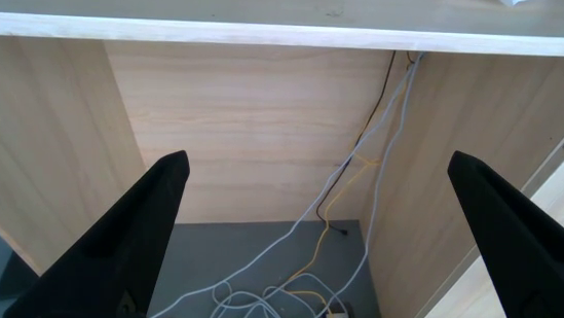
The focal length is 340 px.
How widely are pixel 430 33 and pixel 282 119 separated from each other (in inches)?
26.36

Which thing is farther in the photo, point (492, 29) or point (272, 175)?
point (272, 175)

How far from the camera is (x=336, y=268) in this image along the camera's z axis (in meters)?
1.14

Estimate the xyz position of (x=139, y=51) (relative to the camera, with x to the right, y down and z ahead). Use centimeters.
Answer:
(-31.8, -23.8, 80.9)

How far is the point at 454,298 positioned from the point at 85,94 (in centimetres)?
88.6

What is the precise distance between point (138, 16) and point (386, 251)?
92.5 centimetres

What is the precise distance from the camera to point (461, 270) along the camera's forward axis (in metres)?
0.65

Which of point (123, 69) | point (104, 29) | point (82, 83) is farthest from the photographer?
point (123, 69)

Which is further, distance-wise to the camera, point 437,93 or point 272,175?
point 272,175

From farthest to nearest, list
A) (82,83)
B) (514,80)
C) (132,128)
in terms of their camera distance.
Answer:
1. (132,128)
2. (82,83)
3. (514,80)

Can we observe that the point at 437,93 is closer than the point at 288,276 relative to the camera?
Yes

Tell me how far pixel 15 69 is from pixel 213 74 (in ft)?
1.31

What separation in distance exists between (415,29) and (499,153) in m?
0.36

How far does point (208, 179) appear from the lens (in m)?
1.09

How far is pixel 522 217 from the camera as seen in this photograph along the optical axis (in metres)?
0.09

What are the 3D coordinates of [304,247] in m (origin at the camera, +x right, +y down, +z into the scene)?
(0.083, 0.312, 1.186)

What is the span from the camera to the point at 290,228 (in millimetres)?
1230

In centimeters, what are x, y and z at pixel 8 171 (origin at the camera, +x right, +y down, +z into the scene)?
(-38.9, 1.8, 51.5)

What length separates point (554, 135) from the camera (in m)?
0.45

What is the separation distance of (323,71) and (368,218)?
0.55 metres

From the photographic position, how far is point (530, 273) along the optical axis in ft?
0.27

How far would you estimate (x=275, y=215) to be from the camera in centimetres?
123.6

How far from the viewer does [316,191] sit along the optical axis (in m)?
1.16
